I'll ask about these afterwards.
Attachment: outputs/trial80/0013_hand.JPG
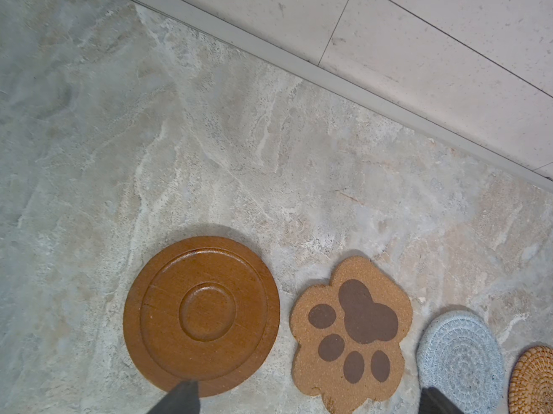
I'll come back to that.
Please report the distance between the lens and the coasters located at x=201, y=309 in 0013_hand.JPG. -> 0.218m
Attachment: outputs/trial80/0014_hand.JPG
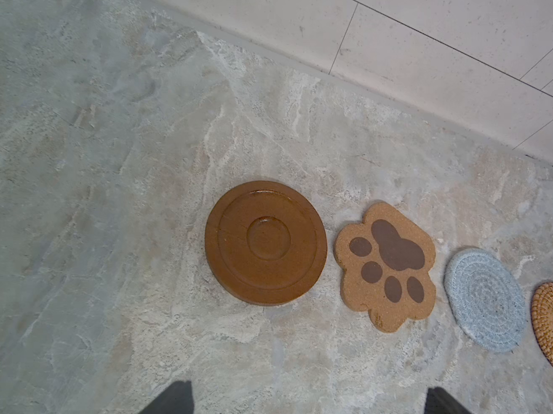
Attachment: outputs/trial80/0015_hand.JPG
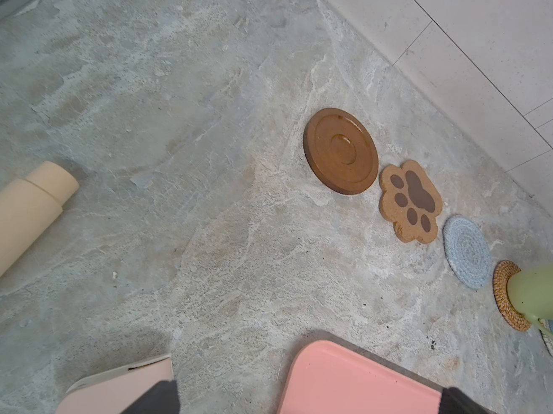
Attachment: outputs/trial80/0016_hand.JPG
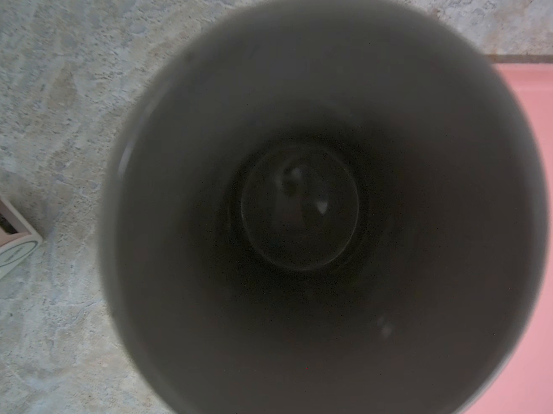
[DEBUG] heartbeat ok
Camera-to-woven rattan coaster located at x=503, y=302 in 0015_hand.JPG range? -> 0.396m
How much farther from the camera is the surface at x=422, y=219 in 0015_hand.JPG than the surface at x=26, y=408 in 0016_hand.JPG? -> 0.198m
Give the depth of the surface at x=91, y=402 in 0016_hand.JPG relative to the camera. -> 0.179m
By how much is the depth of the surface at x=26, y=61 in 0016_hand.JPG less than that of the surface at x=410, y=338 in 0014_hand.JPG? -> 0.087m
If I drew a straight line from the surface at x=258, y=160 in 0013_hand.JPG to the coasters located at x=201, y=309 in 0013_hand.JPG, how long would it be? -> 0.125m
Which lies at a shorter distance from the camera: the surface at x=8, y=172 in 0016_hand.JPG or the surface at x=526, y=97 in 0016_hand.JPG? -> The surface at x=526, y=97 in 0016_hand.JPG
